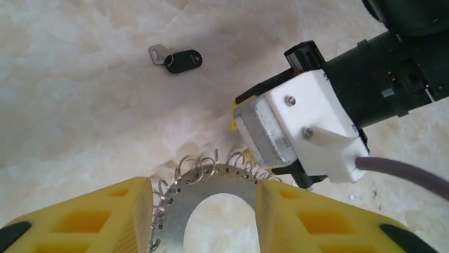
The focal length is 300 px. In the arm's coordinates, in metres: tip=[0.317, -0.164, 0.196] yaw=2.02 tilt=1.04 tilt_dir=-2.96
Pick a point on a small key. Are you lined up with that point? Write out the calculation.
Small key: pixel (179, 62)
Spot straight below the gripper: (111, 230)
Error right in the picture ~ 0.046 m
Error up in the picture ~ 0.169 m
Picture right, in the arm's axes = (cos(yaw), sin(yaw)) = (cos(2.02), sin(2.02)) = (-0.434, 0.901)
Picture up, in the arm's axes = (-sin(yaw), cos(yaw)) = (-0.901, -0.434)
Move = error right * picture right + error up * picture up = 0.046 * (-0.434, 0.901) + 0.169 * (-0.901, -0.434) = (-0.172, -0.032) m
Goal = tip + move = (0.317, -0.164) + (-0.172, -0.032) = (0.145, -0.196) m
Length of the move = sqrt((-0.172)**2 + (-0.032)**2) = 0.175 m
Lined up (within 0.02 m)? 0.175 >= 0.02, so no
